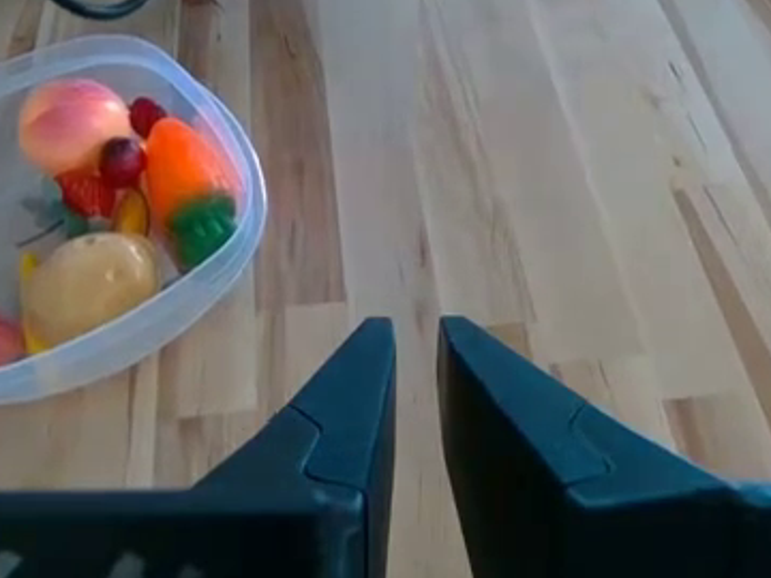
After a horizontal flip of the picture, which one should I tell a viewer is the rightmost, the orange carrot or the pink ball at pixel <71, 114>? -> The pink ball.
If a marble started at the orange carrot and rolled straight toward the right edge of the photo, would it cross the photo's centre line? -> Yes.
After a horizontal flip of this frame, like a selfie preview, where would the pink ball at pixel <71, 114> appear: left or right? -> Right.
